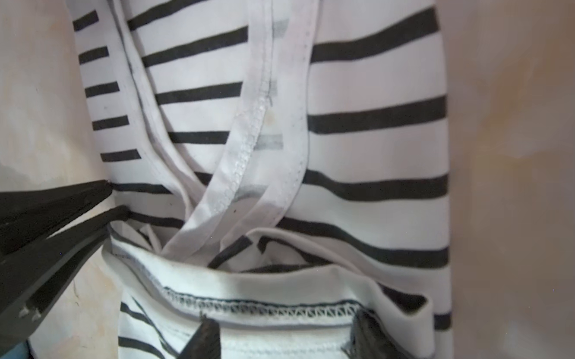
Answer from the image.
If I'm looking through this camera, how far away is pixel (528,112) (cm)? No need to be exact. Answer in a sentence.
Pixel (528,112) appears at a camera distance of 7 cm.

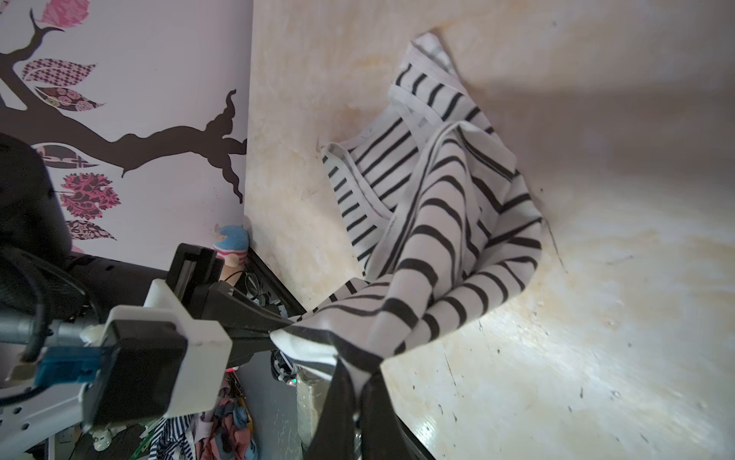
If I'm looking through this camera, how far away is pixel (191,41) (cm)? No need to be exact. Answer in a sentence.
Pixel (191,41) appears at a camera distance of 52 cm.

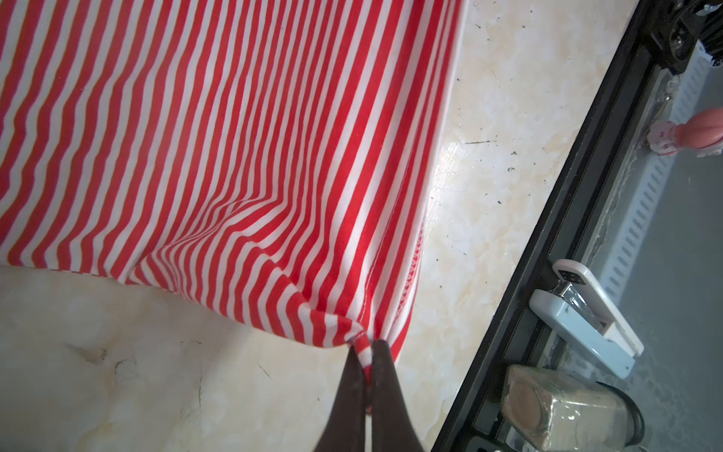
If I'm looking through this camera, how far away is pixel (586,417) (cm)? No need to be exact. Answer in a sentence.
Pixel (586,417) appears at a camera distance of 19 cm.

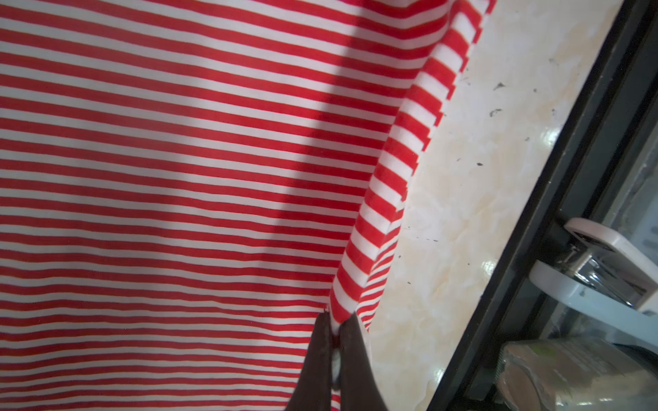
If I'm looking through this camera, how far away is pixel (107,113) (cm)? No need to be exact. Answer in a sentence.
Pixel (107,113) appears at a camera distance of 12 cm.

